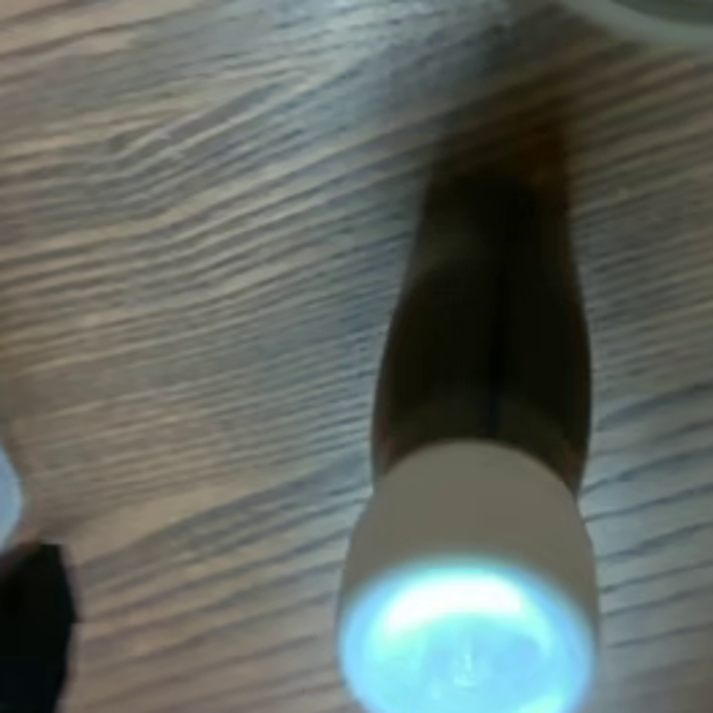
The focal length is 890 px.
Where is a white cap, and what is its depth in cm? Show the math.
Location: (466, 619)
Edges: (341, 597), (594, 597)
Apparent span = 594 - 341 = 253 px
Physical span ~ 2.7 cm
Depth = focal length * physical span / apparent span = 890 * 2.7 / 253 = 9.5 cm
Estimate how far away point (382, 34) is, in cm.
18.3
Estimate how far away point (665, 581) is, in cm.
22.6
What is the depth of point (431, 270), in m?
0.16
